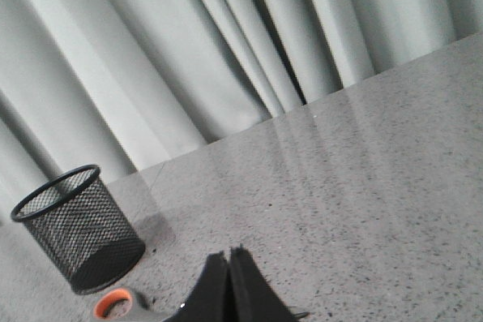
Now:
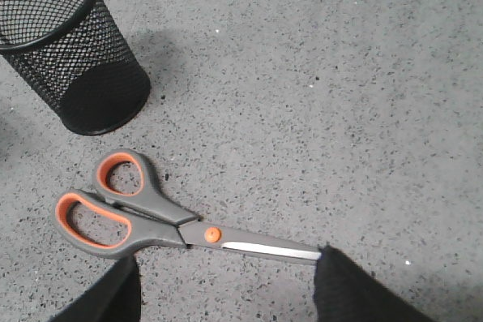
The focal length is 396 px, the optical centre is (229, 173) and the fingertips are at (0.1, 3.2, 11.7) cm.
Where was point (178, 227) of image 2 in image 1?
out of view
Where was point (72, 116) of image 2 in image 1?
[80, 280]
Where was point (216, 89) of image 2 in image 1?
[196, 233]
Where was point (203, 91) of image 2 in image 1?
[186, 237]
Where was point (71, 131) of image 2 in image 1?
[78, 295]
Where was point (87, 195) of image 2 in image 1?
out of view
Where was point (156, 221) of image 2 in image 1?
out of view
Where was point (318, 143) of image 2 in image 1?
[274, 241]
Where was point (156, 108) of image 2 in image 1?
[148, 259]
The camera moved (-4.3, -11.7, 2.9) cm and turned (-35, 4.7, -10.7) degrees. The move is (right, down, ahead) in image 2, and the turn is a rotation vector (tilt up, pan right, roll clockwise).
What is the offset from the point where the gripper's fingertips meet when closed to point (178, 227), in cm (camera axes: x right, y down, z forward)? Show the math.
Match in image 1: out of view, so can't triangulate
Estimated depth ≈ 25.7 cm
Right of the camera = (x - centre x) * depth / focal length = (178 - 229) * 25.7 / 396 = -3.3 cm
Down from the camera = (y - centre y) * depth / focal length = (227 - 173) * 25.7 / 396 = 3.5 cm
From the fingertips = (right, down, depth) - fingertips = (-3.3, 3.5, 25.7) - (0.1, 3.2, 11.7) = (-3.4, 0.3, 14.0) cm
If I closed now, would that point be between the fingertips? no
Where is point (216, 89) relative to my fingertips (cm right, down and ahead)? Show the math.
Match in image 1: (196, 233)
Lens distortion: small
With the camera's turn undone = (196, 233) rotated by (35, -4.7, 10.7) degrees = (170, -35)
Disparity in y = -35 - 89 = -124 px
Pixels from centre = -35 - 173 = -208 px
Depth = (focal length * move down - pixels from centre * move ahead) / disparity = (396 * (-11.7) - (-208) * 2.9) / (-124) = (-4633.2 - (-603.2)) / (-124) = -4030 / (-124) = 32.5 cm
Right of the camera = (x - centre x) * depth / focal length = (216 - 229) * 32.5 / 396 = -1.1 cm
Down from the camera = (y - centre y) * depth / focal length = (89 - 173) * 32.5 / 396 = -6.9 cm
From the fingertips = (right, down, depth) - fingertips = (-1.1, -6.9, 32.5) - (0.1, 3.2, 11.7) = (-1.2, -10.1, 20.8) cm
If I closed now, would that point be between the fingertips? no
